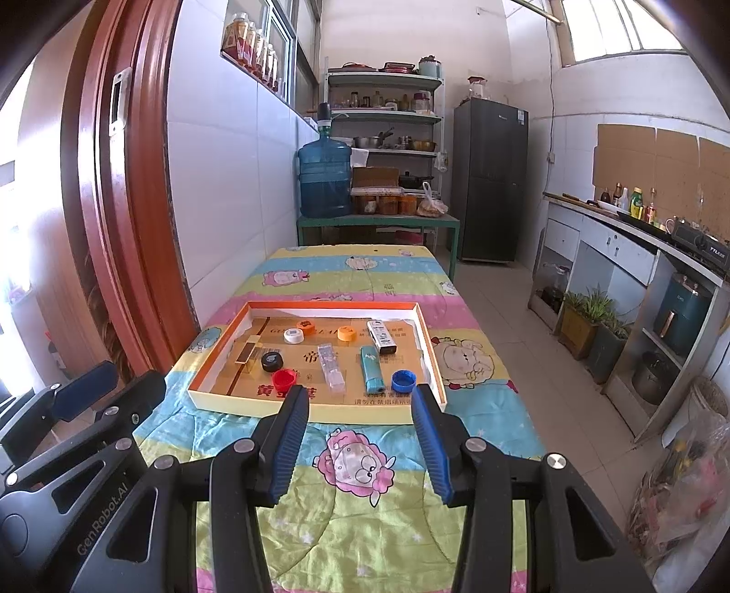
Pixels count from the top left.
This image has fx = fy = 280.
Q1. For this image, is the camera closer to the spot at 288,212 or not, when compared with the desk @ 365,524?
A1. No.

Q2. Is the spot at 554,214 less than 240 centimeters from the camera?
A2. Yes.

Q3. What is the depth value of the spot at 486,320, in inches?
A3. ~59.3 inches.

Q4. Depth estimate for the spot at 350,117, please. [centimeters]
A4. ~201.6 centimeters.

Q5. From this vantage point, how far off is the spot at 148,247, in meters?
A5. ~0.311 meters.

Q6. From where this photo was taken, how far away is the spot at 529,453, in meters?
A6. ~0.243 meters.

